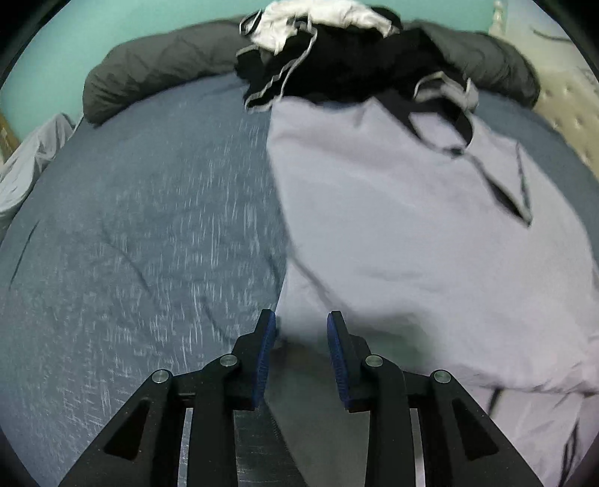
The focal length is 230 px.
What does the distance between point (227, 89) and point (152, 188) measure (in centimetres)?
30.8

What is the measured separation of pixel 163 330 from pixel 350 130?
244 millimetres

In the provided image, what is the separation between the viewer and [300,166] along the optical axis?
0.19 meters

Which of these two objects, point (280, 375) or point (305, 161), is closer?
point (280, 375)

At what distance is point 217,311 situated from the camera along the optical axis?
0.463 ft

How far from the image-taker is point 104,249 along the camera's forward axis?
0.568ft

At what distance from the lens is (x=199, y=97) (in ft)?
1.20

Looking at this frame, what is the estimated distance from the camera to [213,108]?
31.8 cm

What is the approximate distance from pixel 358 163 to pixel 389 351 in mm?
150

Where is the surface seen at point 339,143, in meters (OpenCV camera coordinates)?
(0.037, -0.106, 0.199)

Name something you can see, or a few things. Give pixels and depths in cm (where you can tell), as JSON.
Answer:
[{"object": "dark grey rolled duvet", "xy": [157, 71]}, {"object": "blue bedspread", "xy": [131, 244], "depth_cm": 17.5}, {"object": "beige tufted headboard", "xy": [569, 112]}, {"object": "pale lavender shirt", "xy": [412, 225], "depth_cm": 15.8}]

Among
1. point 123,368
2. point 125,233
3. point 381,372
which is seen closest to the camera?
point 381,372

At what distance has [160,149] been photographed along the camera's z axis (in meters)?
0.26

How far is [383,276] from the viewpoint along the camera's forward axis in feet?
0.48

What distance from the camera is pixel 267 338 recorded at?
0.328ft

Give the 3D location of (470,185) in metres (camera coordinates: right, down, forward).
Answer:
(0.166, -0.069, 0.174)

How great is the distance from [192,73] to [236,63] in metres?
0.12
